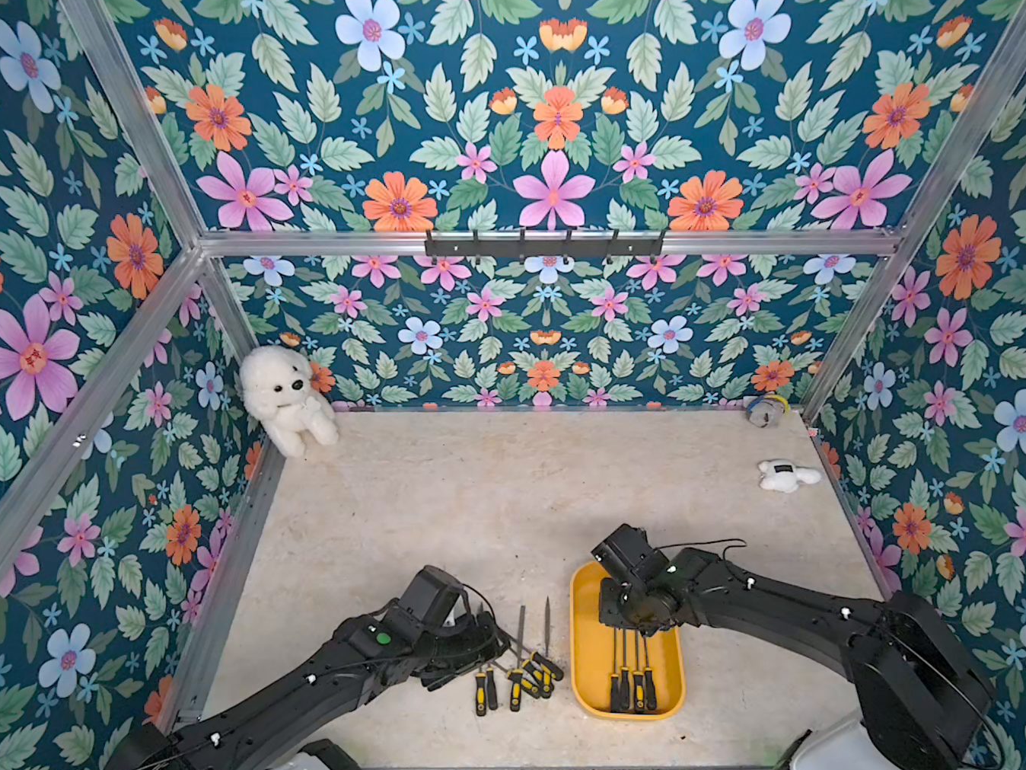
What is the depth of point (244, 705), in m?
0.490
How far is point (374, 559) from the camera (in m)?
1.005
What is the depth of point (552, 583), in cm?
97.4
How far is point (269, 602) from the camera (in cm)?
94.8
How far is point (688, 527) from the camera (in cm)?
103.7
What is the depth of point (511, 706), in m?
0.818
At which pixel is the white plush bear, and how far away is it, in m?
(291, 412), 1.088 m
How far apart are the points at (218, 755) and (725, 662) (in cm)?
72.7
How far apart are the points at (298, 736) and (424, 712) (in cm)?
35.4
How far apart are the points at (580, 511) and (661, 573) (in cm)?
42.6
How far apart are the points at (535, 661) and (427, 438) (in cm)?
53.1
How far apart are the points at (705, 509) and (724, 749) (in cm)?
42.2
